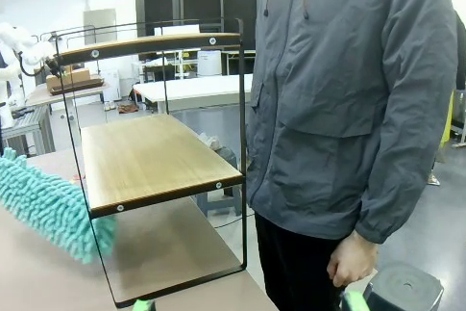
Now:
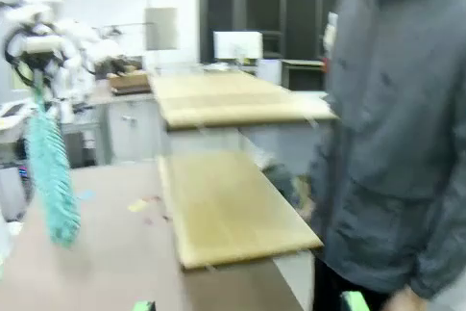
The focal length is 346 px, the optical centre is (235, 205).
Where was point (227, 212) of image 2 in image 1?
[143, 160]
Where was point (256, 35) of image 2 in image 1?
[194, 27]
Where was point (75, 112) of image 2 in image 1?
[15, 117]
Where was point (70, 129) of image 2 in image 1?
[10, 133]
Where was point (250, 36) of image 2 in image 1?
[189, 29]
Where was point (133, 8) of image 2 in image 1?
[72, 11]
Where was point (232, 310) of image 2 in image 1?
[161, 268]
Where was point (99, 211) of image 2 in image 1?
hidden
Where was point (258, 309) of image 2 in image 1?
[190, 265]
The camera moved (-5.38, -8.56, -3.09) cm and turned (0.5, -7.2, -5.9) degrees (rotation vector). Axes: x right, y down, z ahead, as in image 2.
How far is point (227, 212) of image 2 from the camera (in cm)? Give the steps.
In image 1: (143, 160)
Lens distortion: small
With the camera's turn undone = (143, 160) rotated by (-0.5, 7.2, 5.9) degrees = (193, 157)
Parallax in y = 157 − 212 = -55 px
Pixels from centre = 157 − 205 = -48 px
Depth = (focal length × move down − pixels from centre × move ahead) / parallax = (346 × (-8.56) − (-48) × (-3.09)) / (-55) = (-2961.76 − 148.32) / (-55) = -3110.08 / (-55) = 56.5 cm
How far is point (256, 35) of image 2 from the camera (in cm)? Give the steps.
In image 1: (194, 27)
Lens distortion: too large to triangulate
Depth ≈ 510.1 cm
